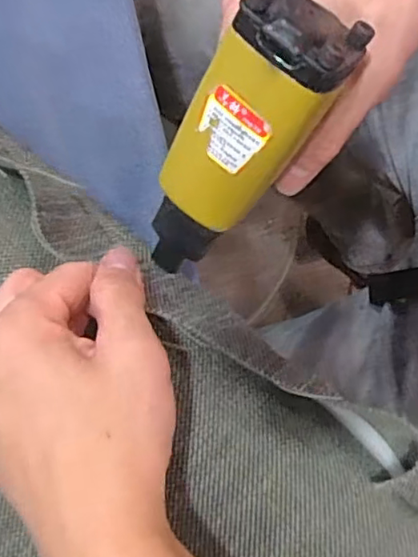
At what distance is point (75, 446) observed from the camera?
0.21 m

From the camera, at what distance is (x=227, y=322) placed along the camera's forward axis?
29.0 centimetres

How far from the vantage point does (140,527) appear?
198 millimetres

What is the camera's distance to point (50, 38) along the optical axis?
0.38m

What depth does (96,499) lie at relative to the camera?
19.9cm

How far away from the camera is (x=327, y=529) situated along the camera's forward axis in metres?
0.25

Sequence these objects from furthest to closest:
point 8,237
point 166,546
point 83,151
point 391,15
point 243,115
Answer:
point 83,151 → point 8,237 → point 391,15 → point 243,115 → point 166,546

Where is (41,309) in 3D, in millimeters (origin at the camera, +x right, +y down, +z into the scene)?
(-66, 12, 231)

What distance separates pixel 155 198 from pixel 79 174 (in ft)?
0.15

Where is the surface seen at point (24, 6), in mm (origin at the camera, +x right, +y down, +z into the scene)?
(-117, -172, 380)

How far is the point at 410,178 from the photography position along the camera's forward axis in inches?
18.55

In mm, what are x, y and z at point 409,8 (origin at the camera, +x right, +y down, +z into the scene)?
(81, -109, 245)

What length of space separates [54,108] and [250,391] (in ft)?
0.70

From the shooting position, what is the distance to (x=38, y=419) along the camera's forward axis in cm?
21.4

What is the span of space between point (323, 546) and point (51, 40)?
328mm

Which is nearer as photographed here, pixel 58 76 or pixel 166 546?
pixel 166 546

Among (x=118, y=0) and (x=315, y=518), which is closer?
(x=315, y=518)

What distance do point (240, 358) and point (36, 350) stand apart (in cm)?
9.1

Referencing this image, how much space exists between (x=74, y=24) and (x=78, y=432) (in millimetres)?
276

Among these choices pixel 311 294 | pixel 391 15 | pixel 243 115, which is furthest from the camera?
pixel 311 294

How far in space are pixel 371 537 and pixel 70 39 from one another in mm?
330

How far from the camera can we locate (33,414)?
0.704 feet

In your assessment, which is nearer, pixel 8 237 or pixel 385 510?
pixel 385 510
